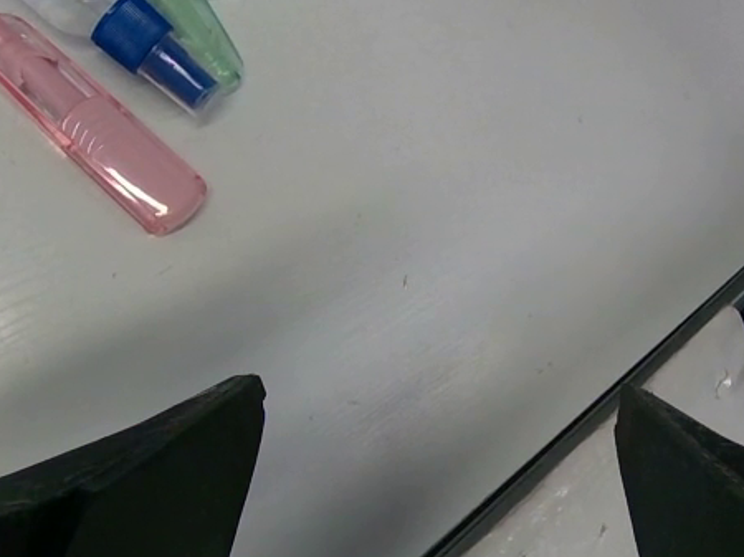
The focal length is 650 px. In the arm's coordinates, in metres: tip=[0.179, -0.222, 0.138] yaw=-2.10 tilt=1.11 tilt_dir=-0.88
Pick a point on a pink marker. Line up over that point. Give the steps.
Pink marker: pixel (100, 134)
Where the gripper would land: (263, 397)
Error right in the picture: about -0.064 m
Error up in the picture: about 0.087 m
Picture right, in the arm's axes = (cos(yaw), sin(yaw)) = (cos(-2.10), sin(-2.10)) = (-0.505, -0.863)
Picture up, in the arm's axes = (-sin(yaw), cos(yaw)) = (0.863, -0.505)
Move = error right * picture right + error up * picture up = -0.064 * (-0.505, -0.863) + 0.087 * (0.863, -0.505) = (0.107, 0.011) m
New position = tip + move = (0.179, -0.222) + (0.107, 0.011) = (0.286, -0.211) m
Length of the move = sqrt(0.107^2 + 0.011^2) = 0.108 m
Lined up before the move (within 0.02 m)? 0.108 >= 0.02, so no
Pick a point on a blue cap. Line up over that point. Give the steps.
Blue cap: pixel (133, 32)
Where the gripper would land: (263, 397)
Error right in the picture: about -0.057 m
Error up in the picture: about 0.121 m
Picture right, in the arm's axes = (cos(yaw), sin(yaw)) = (cos(-2.10), sin(-2.10)) = (-0.505, -0.863)
Picture up, in the arm's axes = (-sin(yaw), cos(yaw)) = (0.863, -0.505)
Move = error right * picture right + error up * picture up = -0.057 * (-0.505, -0.863) + 0.121 * (0.863, -0.505) = (0.133, -0.012) m
New position = tip + move = (0.179, -0.222) + (0.133, -0.012) = (0.312, -0.234) m
Length of the move = sqrt(0.133^2 + (-0.012)^2) = 0.134 m
Lined up before the move (within 0.02 m)? 0.134 >= 0.02, so no
